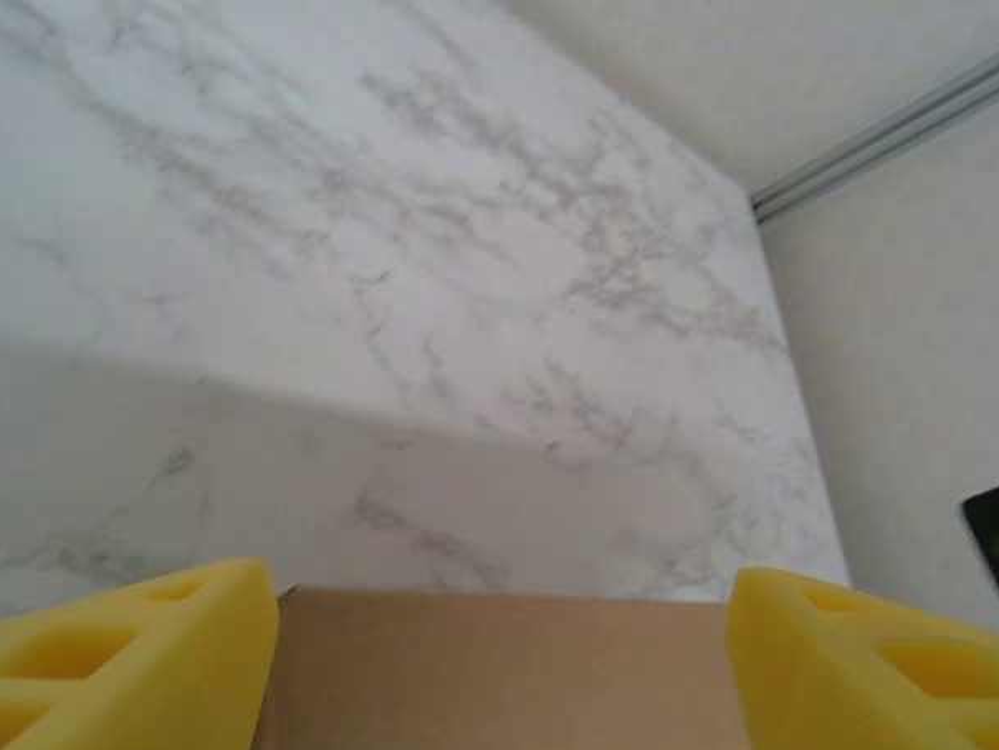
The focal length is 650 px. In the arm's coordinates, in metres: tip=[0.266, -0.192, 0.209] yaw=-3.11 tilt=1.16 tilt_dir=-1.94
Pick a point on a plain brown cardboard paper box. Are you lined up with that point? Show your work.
Plain brown cardboard paper box: at (442, 694)
Going straight down, the gripper lands at: (391, 618)
Gap right in the image: about 0.013 m
Gap up in the image: about -0.011 m
Image right, in the arm's axes = (cos(yaw), sin(yaw)) = (cos(-3.11), sin(-3.11)) = (-1.000, -0.032)
Image up, in the arm's axes = (-sin(yaw), cos(yaw)) = (0.032, -1.000)
Move = gap right * image right + gap up * image up = 0.013 * (-1.000, -0.032) + (-0.011) * (0.032, -1.000) = (-0.013, 0.011) m
New position = tip + move = (0.266, -0.192) + (-0.013, 0.011) = (0.253, -0.181) m
Length of the move = sqrt((-0.013)^2 + 0.011^2) = 0.017 m
Lined up (within 0.02 m)? 0.017 < 0.02, so yes
